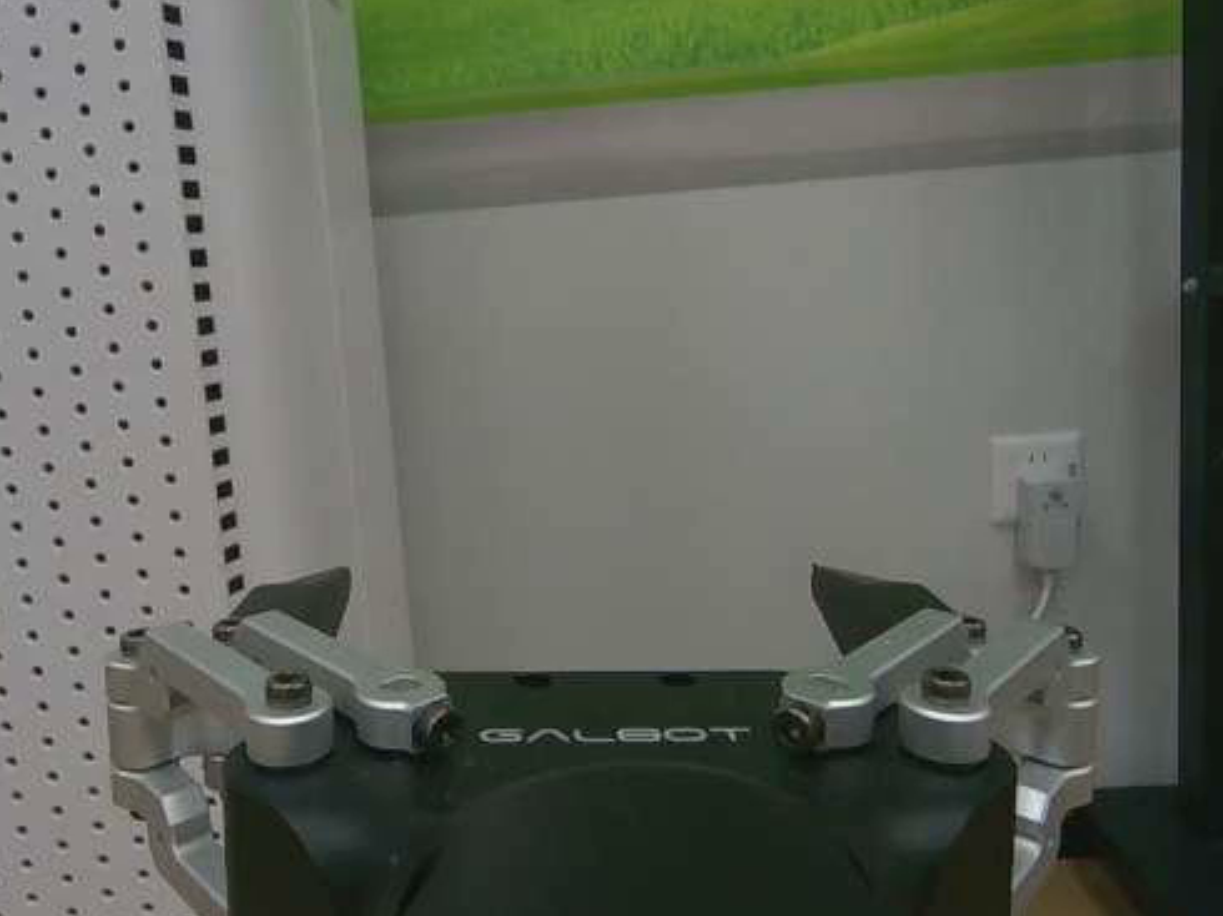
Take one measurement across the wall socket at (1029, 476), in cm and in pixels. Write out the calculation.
Actual span ≈ 8.5 cm
Edge pixels: (991, 479), (1084, 473)
Apparent span = √((1084 - 991)² + (479 - 473)²) = 93 px
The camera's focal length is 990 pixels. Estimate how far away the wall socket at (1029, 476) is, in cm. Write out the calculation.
Depth = focal length · actual span / apparent span = 990 · 8.5 / 93 = 90.5 cm
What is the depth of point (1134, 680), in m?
0.963
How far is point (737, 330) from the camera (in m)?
0.937
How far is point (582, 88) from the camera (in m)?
0.913
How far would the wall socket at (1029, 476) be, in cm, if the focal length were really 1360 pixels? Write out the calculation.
Depth = focal length · actual span / apparent span = 1360 · 8.5 / 93 = 124.3 cm
